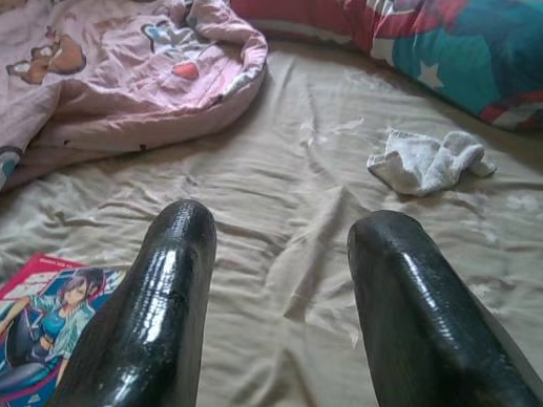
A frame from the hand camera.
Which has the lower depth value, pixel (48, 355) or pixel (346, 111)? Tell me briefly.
Going with pixel (48, 355).
